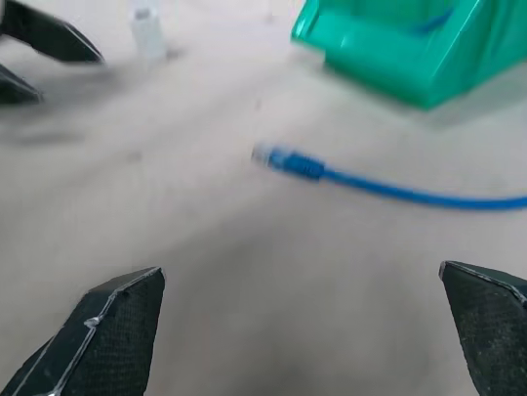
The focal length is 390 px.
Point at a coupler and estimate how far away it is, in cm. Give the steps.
Pixel: (147, 29)
Edge pixels: (133, 33), (161, 28)
Size in the image = √((161 - 133)² + (33 - 28)²) = 28 px
Real size ≈ 2.1 cm
Depth = focal length · real size / size in the image = 390 · 2.1 / 28 = 29.2 cm
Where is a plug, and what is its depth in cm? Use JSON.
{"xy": [287, 161], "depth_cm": 19.6}
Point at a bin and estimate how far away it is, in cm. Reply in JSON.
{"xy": [399, 68], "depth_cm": 22.7}
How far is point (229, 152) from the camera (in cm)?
21.0
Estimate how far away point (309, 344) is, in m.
0.122
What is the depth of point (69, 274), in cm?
15.4
